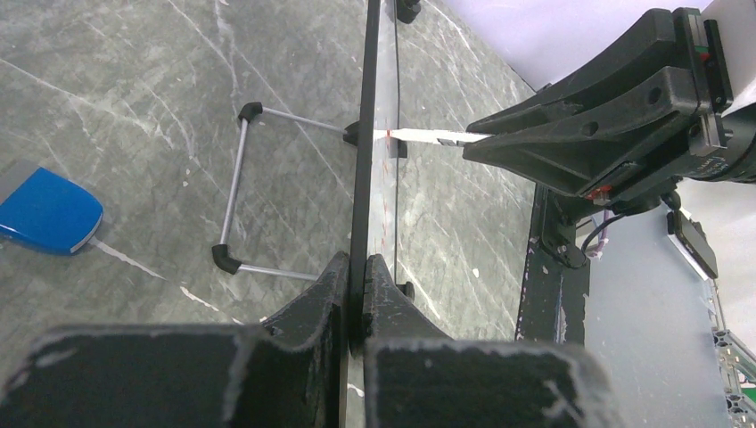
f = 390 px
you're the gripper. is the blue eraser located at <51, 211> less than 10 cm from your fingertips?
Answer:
No.
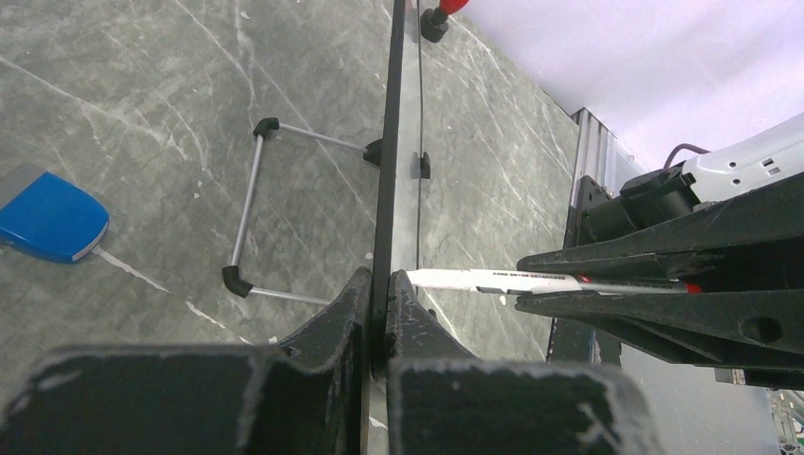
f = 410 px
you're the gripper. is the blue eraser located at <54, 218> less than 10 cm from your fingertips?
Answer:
No.
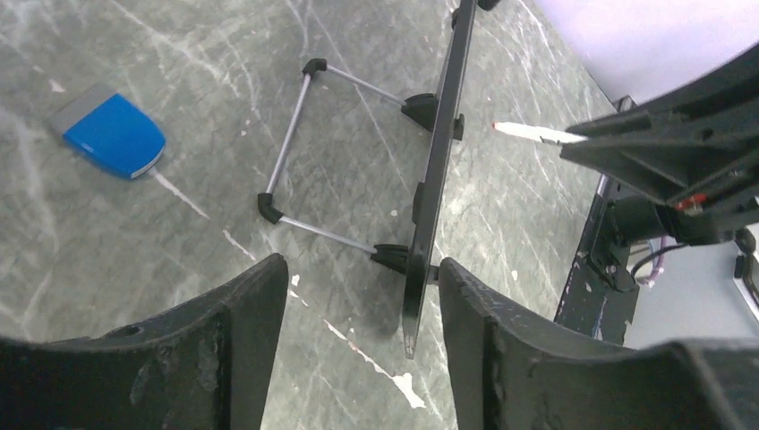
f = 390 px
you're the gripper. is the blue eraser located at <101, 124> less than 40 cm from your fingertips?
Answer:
Yes.
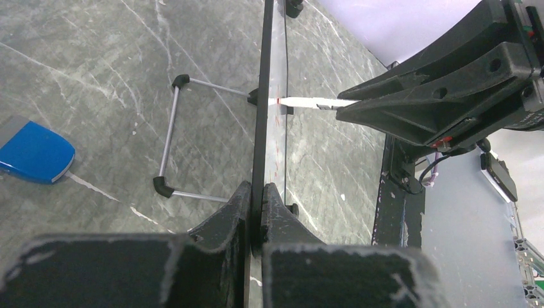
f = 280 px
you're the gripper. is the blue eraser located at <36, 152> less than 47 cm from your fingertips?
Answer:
Yes.
